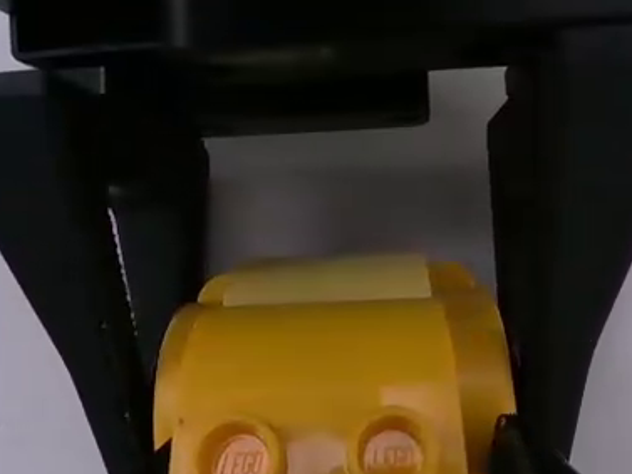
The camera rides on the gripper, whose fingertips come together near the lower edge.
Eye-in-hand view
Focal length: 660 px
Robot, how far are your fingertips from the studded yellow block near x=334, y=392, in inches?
roughly 0.9 in
